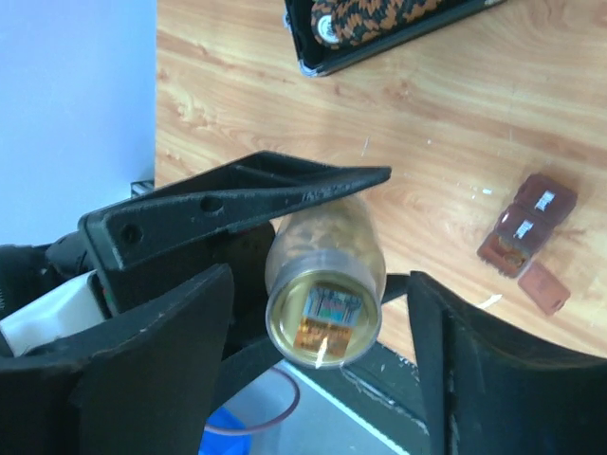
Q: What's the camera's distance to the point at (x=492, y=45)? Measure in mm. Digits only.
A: 317
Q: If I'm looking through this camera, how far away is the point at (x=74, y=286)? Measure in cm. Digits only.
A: 16.9
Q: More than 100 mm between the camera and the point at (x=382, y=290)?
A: yes
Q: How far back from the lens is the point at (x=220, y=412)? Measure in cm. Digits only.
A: 71.2
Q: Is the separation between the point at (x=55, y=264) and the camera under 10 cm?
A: no
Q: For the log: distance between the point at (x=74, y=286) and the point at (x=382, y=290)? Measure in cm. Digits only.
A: 12.2
